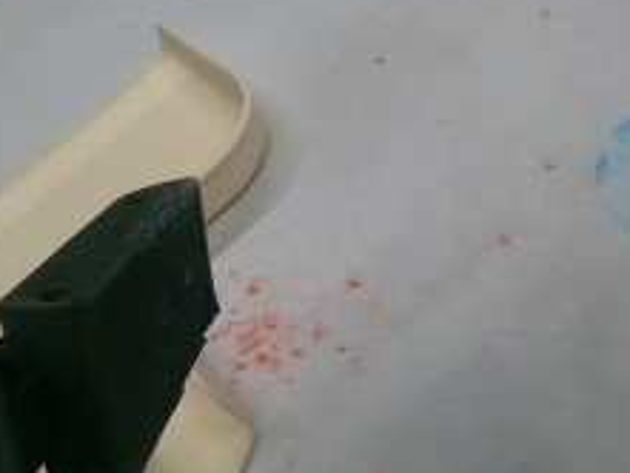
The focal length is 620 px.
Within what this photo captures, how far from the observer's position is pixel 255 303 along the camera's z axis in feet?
0.633

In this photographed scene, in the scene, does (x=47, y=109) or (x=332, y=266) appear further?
(x=47, y=109)

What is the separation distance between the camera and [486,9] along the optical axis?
0.762ft

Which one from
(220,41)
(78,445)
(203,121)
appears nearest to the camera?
(78,445)

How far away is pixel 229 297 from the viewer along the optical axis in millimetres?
198

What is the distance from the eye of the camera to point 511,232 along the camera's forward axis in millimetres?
174

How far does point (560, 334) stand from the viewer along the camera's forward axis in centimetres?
15.2

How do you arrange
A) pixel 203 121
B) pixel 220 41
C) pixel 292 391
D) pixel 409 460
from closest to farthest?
pixel 409 460, pixel 292 391, pixel 203 121, pixel 220 41

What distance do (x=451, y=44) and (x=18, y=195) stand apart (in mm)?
180

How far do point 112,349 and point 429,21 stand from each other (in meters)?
0.199

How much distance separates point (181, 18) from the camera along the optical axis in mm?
302

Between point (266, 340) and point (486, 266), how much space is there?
0.221ft

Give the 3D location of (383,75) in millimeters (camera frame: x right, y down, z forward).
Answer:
(26, -60, 231)

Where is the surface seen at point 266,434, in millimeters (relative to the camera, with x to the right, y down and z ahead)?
(-12, 53, 167)

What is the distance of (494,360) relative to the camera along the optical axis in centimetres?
15.5

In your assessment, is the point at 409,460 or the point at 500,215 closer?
the point at 409,460

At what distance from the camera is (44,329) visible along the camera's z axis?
76mm

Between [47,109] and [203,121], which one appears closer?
[203,121]

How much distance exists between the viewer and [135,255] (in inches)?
3.42

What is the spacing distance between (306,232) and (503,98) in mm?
80

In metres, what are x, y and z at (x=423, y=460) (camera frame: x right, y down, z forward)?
(0.027, 0.055, 0.148)

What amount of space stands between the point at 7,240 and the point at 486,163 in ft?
0.590

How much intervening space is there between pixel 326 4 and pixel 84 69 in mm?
118
